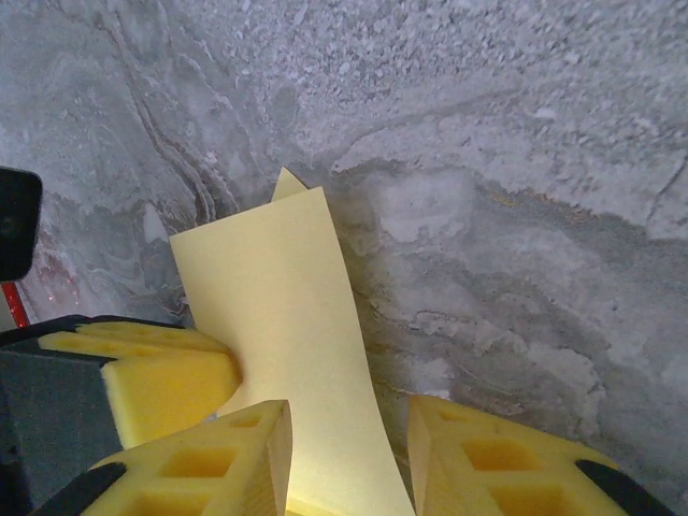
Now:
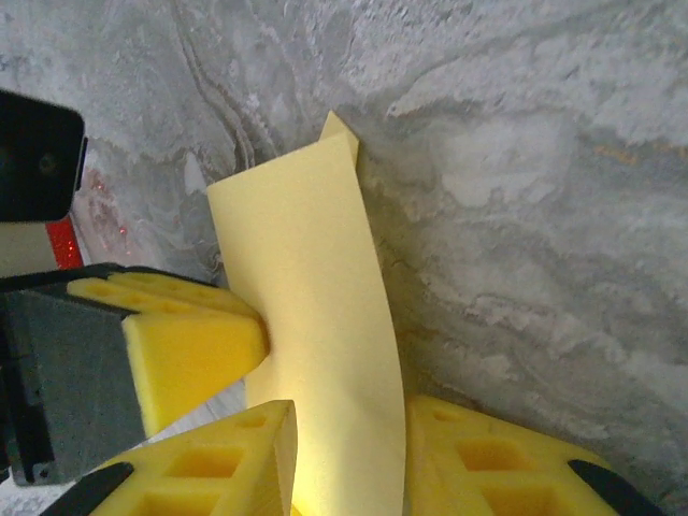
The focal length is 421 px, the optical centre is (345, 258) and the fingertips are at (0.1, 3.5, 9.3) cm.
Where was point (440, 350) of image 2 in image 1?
[392, 361]
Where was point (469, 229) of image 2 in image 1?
[405, 260]
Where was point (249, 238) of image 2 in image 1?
[215, 279]
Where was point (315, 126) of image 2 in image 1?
[270, 179]
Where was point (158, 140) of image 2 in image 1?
[114, 192]
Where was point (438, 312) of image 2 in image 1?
[387, 329]
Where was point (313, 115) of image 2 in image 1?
[267, 170]
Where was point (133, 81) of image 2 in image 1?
[84, 137]
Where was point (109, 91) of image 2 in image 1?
[56, 146]
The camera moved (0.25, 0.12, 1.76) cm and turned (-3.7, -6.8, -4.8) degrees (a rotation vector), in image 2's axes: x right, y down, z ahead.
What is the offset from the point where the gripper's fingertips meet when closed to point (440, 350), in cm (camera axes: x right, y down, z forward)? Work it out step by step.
Match in image 1: (392, 361)
Lens distortion: small
Without the rotation = (392, 361) rotated by (3.7, 6.8, 4.8) degrees = (435, 340)
Disparity in y = 340 - 350 = -10 px
Pixels from centre = 340 - 258 = 82 px
Depth = (focal length × move down - pixels from centre × move ahead) / disparity = (421 × 0.12 - 82 × 1.76) / (-10) = (50.52 - 144.32) / (-10) = -93.8 / (-10) = 9.4 cm
Right of the camera = (x - centre x) × depth / focal length = (440 - 345) × 9.4 / 421 = 2.1 cm
Down from the camera = (y - centre y) × depth / focal length = (350 - 258) × 9.4 / 421 = 2.1 cm
Offset = (right, down, depth) - fingertips = (2.1, 2.1, 9.4) - (0.1, 3.5, 9.3) = (2.0, -1.4, 0.1) cm
Would the fingertips close on that exact spot? maybe
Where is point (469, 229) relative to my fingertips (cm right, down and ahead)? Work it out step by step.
Match in image 1: (405, 260)
Lens distortion: small
Without the rotation = (405, 260) rotated by (3.7, 6.8, 4.8) degrees = (458, 240)
Disparity in x = 458 - 469 = -11 px
Pixels from centre = 458 - 345 = 113 px
Depth = (focal length × move right - pixels from centre × move ahead) / disparity = (421 × 0.25 - 113 × 1.76) / (-11) = (105.25 - 198.88) / (-11) = -93.63 / (-11) = 8.5 cm
Right of the camera = (x - centre x) × depth / focal length = (469 - 345) × 8.5 / 421 = 2.5 cm
Down from the camera = (y - centre y) × depth / focal length = (229 - 258) × 8.5 / 421 = -0.6 cm
Offset = (right, down, depth) - fingertips = (2.5, -0.6, 8.5) - (0.1, 3.5, 9.3) = (2.4, -4.1, -0.8) cm
Would the fingertips close on that exact spot? no
